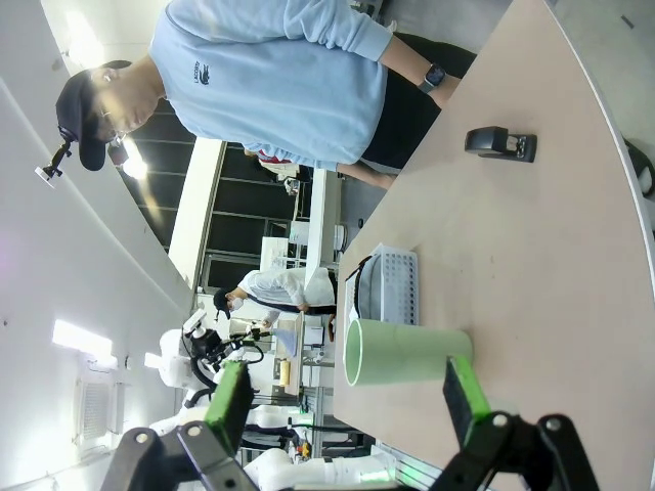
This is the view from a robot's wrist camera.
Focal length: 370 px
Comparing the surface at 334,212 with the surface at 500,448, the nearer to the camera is the surface at 500,448.
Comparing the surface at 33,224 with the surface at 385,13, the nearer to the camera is the surface at 33,224.
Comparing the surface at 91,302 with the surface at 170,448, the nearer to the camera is the surface at 170,448.
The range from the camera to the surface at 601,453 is 0.22 m.
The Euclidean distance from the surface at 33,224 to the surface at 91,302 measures 0.98 m.
